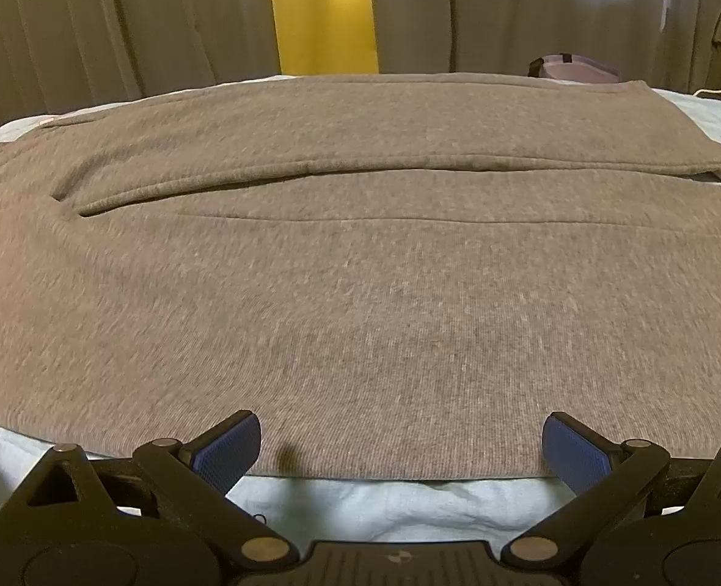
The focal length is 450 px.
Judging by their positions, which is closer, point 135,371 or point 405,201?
point 135,371

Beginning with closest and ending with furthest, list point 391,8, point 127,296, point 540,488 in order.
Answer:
1. point 540,488
2. point 127,296
3. point 391,8

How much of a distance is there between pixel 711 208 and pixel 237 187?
358 millimetres

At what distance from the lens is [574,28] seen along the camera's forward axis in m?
1.050

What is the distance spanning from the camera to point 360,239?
26.0cm

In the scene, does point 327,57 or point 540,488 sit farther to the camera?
point 327,57

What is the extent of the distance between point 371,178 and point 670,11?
1348 millimetres

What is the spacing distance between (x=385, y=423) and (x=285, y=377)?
0.052 meters

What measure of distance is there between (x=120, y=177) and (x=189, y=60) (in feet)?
3.447

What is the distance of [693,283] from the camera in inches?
8.83

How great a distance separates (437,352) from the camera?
0.679 feet

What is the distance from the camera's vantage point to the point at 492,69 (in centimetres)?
115.2

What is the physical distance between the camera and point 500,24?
1.059 metres

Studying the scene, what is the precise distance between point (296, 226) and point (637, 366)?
206mm

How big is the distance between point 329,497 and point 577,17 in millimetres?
1379

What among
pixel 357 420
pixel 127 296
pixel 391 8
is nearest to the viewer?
pixel 357 420

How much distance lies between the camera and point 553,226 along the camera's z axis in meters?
0.260

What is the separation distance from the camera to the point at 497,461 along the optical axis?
16.5 cm

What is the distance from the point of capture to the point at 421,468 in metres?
0.167

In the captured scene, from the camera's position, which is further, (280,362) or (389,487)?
(280,362)

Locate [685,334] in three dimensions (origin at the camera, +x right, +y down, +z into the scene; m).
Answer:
(0.173, 0.021, 0.198)

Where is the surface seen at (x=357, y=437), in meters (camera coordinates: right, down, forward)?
(-0.002, 0.059, 0.179)

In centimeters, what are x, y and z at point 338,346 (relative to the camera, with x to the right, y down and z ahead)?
(-1.1, 2.5, 21.4)
